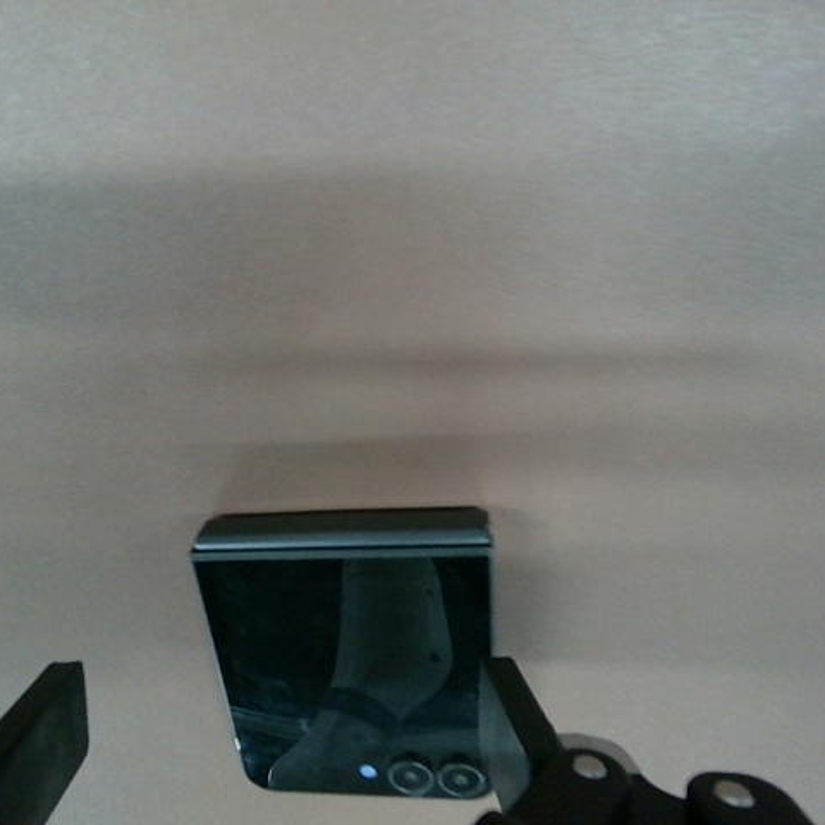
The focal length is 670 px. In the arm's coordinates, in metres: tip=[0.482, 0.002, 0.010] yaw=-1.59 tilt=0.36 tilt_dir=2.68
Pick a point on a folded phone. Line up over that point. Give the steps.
Folded phone: pixel (349, 662)
Going straight down, the gripper lands at: (291, 656)
Gap right in the image ≈ 0.015 m
Gap up in the image ≈ -0.001 m
Image right, in the arm's axes = (cos(yaw), sin(yaw)) = (cos(-1.59), sin(-1.59)) = (-0.019, -1.000)
Image up, in the arm's axes = (-sin(yaw), cos(yaw)) = (1.000, -0.019)
Move = gap right × image right + gap up × image up = 0.015 × (-0.019, -1.000) + (-0.001) × (1.000, -0.019) = (-0.001, -0.015) m
Target = tip + move = (0.482, 0.002) + (-0.001, -0.015) = (0.481, -0.013) m
Length of the move = √((-0.001)² + (-0.015)²) = 0.015 m
Lined up before moving (within 0.02 m)? 0.015 < 0.02, so yes
